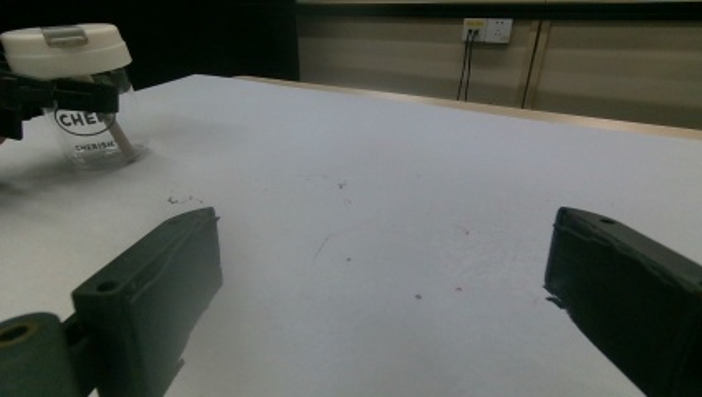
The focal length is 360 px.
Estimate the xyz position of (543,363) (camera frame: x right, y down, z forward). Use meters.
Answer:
(0.081, 0.069, 0.149)

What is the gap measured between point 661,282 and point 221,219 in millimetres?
238

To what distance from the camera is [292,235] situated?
0.232 meters

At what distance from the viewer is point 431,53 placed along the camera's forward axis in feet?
4.733

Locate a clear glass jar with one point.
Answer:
(86, 124)

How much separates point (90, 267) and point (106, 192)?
0.331ft

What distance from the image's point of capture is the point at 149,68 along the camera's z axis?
869mm

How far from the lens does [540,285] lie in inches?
7.35

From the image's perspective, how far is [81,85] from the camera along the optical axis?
28.5 cm

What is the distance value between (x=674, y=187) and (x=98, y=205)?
0.434 m

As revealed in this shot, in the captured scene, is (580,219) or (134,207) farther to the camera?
(134,207)

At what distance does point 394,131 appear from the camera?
0.381m

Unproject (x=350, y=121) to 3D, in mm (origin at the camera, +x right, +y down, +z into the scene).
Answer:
(0, -87, 412)

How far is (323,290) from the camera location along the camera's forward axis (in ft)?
0.620

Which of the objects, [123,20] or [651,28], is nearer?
[123,20]

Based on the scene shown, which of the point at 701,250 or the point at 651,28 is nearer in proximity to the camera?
the point at 701,250

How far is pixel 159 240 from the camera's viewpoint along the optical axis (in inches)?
2.88

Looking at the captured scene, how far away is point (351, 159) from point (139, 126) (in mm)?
204
